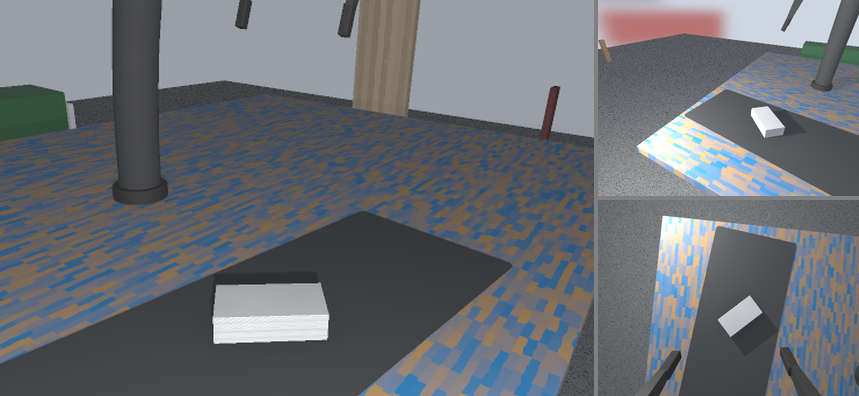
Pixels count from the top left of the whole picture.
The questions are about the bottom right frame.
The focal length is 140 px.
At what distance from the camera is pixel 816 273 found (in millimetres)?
403

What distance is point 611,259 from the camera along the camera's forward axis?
1.156 metres

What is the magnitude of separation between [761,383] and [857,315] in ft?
1.165

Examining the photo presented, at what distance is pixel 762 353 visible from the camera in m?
0.409

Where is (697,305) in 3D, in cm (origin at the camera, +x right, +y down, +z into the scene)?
(-9.1, 2.4, 42.8)

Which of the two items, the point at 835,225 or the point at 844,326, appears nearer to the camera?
the point at 844,326

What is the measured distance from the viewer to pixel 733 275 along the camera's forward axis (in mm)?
420

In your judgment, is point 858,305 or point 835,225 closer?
point 858,305

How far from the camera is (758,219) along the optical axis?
1.079m

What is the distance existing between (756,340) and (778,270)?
21.9cm

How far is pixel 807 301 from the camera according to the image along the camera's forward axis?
0.403 metres

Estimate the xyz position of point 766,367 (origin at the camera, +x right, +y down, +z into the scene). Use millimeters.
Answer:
(113, 204, 407)

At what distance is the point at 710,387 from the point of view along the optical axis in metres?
0.418

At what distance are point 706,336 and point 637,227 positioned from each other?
115.5 cm

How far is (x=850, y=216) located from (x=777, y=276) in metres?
1.183

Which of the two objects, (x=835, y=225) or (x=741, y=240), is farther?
(x=835, y=225)

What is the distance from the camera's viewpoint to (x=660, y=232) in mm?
1133
